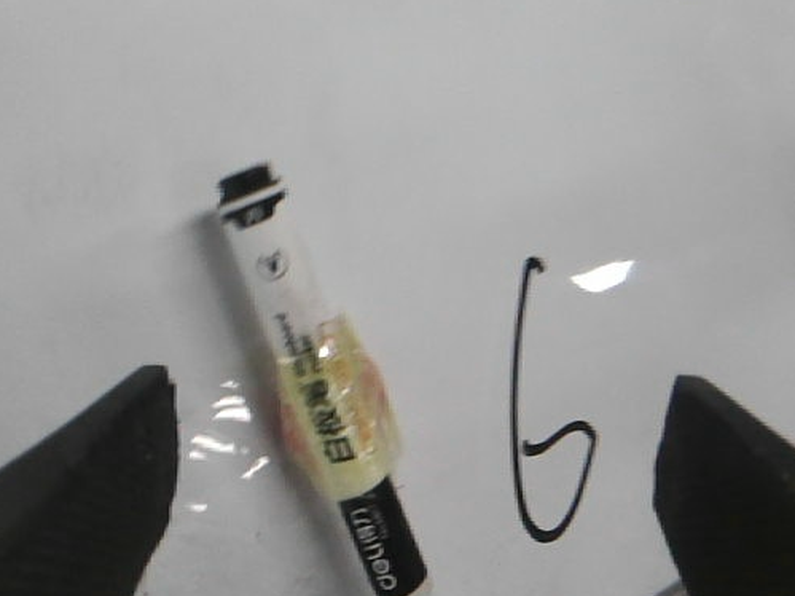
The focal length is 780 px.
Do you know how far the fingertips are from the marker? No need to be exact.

8 centimeters

